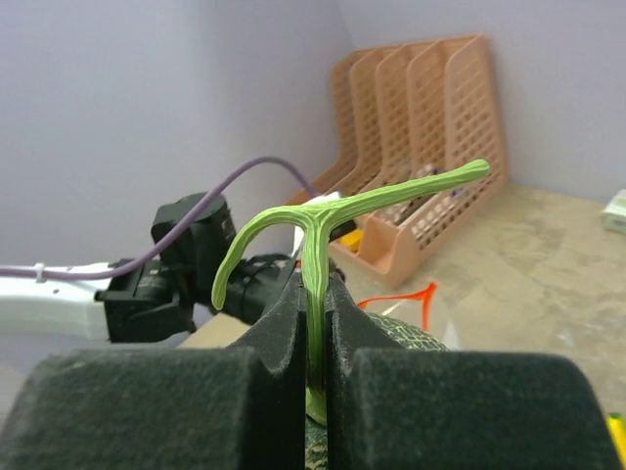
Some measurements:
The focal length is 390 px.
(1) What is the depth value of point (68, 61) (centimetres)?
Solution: 58.8 cm.
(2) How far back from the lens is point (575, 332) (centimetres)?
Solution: 46.5 cm.
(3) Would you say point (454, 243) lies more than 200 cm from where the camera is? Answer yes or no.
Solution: No.
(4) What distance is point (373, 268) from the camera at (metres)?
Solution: 0.651 m.
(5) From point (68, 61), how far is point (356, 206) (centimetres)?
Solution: 66.2 cm.
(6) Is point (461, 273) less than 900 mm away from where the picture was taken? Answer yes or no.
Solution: Yes.
